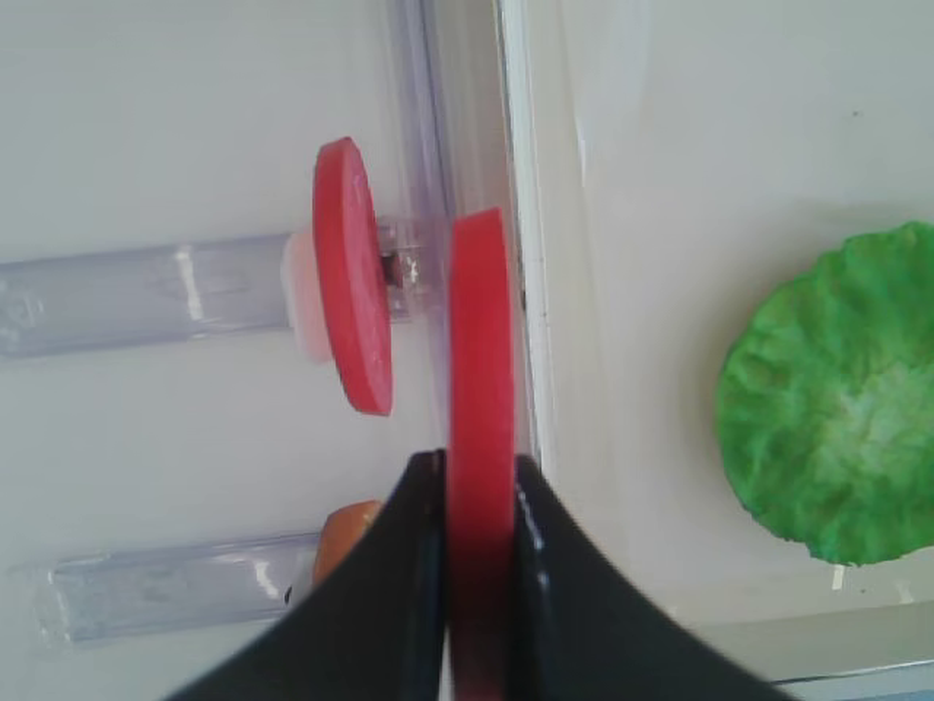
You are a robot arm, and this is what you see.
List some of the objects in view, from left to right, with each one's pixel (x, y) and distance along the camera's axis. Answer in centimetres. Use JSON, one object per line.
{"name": "clear plastic holder", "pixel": [98, 598], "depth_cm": 27.6}
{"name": "white tray", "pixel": [129, 123], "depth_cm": 24.1}
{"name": "clear plastic holder", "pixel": [188, 291], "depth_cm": 25.3}
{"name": "white tray", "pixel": [677, 165], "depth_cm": 24.7}
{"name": "green toy lettuce", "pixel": [825, 400], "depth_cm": 24.4}

